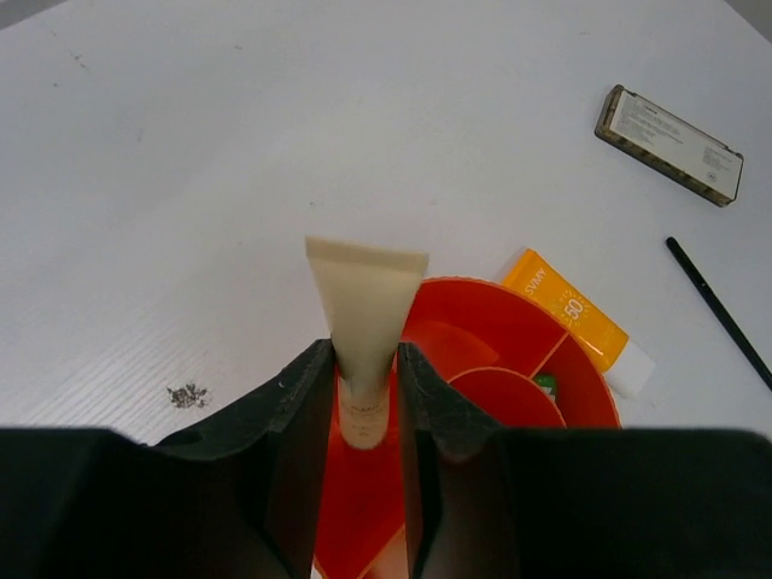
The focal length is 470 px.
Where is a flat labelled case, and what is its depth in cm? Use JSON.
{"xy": [667, 145], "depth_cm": 38.0}
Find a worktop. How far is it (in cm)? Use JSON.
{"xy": [181, 181], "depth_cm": 29.4}
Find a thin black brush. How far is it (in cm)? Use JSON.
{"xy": [720, 311], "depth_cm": 35.3}
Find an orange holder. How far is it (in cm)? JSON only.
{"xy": [483, 316], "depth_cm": 24.7}
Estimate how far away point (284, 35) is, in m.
0.342
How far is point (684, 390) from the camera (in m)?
0.332
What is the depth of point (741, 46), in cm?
45.3
